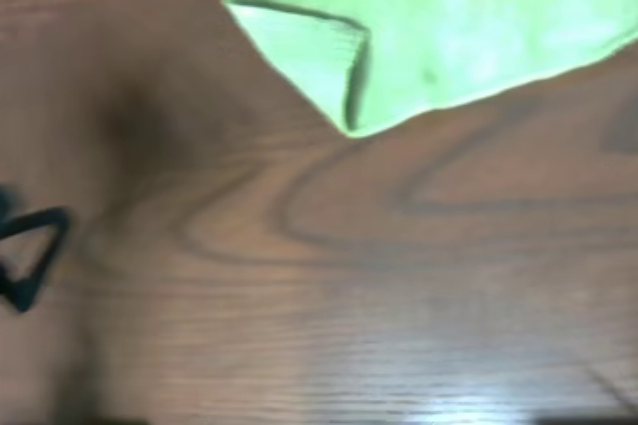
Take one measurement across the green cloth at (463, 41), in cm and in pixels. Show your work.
Physical size ≈ 24.6 cm
Endpoints: (252, 41), (630, 41)
Size in pixels = 630 − 252 = 378 px
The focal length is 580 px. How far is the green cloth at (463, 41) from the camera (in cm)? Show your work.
Depth = focal length × physical size / size in pixels = 580 × 24.6 / 378 = 37.7 cm
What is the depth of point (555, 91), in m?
0.34
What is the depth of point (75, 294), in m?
0.51
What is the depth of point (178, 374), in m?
0.46
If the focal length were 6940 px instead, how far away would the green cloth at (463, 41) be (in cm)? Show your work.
Depth = focal length × physical size / size in pixels = 6940 × 24.6 / 378 = 451.7 cm
